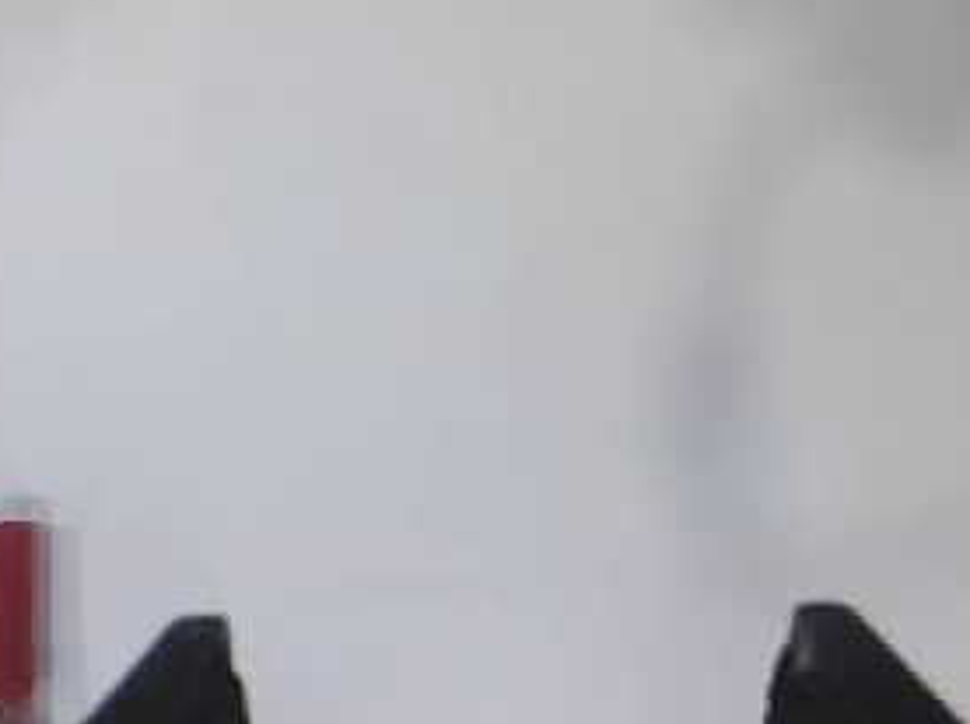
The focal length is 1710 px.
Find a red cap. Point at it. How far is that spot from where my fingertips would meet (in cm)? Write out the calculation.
Where the fingertips would meet: pixel (498, 660), depth ≈ 12.1 cm
Red cap: pixel (5, 564), depth ≈ 33.5 cm
Ahead = object depth − fingertip depth = 33.5 − 12.1 = 21.4 cm
Right of the fingertips ≈ -9.8 cm
Down from the fingertips ≈ 2.6 cm
Straight-line distance = √(ahead² + right² + down²) = √(21.4² + (-9.8)² + 2.6²) = 23.7 cm
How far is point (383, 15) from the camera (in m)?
0.335
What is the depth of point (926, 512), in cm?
30.9
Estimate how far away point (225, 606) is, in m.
0.335
